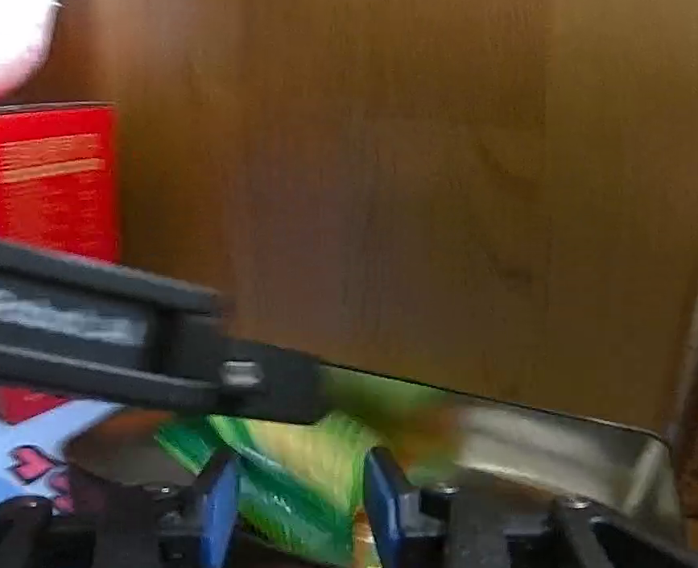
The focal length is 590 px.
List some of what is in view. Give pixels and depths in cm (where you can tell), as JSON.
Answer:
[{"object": "tin", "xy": [595, 447], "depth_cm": 23.1}, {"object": "green packet", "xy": [297, 487]}, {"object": "red box", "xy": [55, 165], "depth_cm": 33.1}]

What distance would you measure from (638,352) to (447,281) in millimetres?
116

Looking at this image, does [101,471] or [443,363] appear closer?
[101,471]

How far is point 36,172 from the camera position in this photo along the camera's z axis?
1.052 ft

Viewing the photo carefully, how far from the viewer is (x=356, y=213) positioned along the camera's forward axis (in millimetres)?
344

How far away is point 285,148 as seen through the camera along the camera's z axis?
0.350 metres

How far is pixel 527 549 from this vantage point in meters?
0.087

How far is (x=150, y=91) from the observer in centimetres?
38.4

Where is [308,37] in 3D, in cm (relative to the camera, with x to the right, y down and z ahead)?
(-2.1, -14.0, 32.2)

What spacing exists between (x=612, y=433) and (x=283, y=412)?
0.159 m

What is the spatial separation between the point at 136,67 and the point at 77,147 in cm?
8.2

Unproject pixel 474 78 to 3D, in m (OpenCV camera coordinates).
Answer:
(0.064, -0.104, 0.289)

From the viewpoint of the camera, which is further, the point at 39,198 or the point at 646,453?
the point at 39,198

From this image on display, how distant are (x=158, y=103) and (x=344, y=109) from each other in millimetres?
140

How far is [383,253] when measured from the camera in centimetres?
34.6

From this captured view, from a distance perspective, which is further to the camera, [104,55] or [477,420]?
[104,55]

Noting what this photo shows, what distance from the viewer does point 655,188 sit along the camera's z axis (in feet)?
0.875

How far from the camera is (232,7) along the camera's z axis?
1.113 ft
